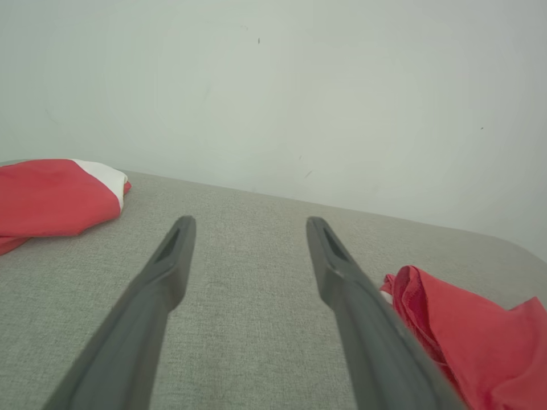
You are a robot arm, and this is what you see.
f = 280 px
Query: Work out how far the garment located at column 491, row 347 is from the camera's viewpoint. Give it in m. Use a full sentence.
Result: The estimated depth of the garment located at column 491, row 347 from the camera is 0.254 m.
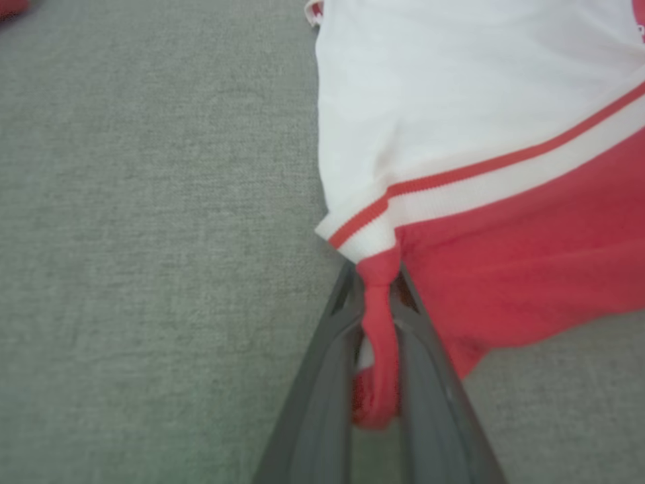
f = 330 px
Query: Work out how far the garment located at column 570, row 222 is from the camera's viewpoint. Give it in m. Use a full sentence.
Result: The estimated depth of the garment located at column 570, row 222 from the camera is 0.095 m.
